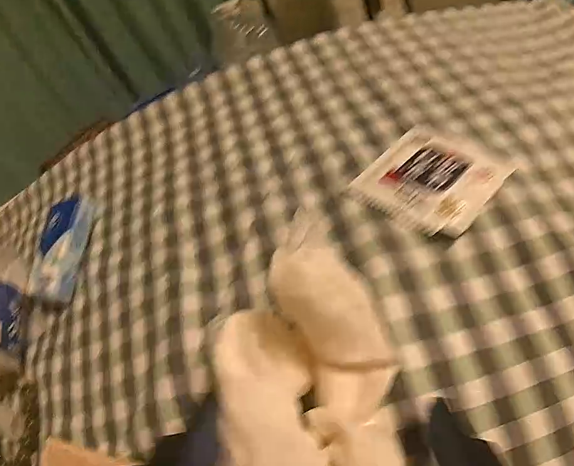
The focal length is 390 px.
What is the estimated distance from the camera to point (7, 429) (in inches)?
7.33

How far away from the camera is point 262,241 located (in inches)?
7.72

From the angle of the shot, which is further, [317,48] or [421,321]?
[317,48]

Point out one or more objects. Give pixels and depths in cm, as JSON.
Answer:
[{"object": "sachet", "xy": [430, 181], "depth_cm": 17.9}]

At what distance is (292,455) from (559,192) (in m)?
0.165

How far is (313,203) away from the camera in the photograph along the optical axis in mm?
199

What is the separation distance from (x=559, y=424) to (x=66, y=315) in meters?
0.279

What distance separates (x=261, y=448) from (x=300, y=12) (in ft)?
5.860

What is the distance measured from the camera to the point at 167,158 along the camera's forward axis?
0.279 m

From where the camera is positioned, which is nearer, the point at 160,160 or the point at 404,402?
the point at 404,402

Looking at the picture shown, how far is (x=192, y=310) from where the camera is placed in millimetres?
187

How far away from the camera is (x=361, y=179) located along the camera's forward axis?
0.196 meters

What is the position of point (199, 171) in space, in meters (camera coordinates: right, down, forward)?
(-0.059, -0.043, 0.254)

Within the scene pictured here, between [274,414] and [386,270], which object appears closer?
[274,414]

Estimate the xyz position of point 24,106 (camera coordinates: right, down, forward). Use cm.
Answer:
(-98.2, -51.7, 114.8)

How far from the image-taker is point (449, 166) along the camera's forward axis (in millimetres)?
181

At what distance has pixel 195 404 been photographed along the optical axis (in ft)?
0.509

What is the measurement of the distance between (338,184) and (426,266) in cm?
6.9
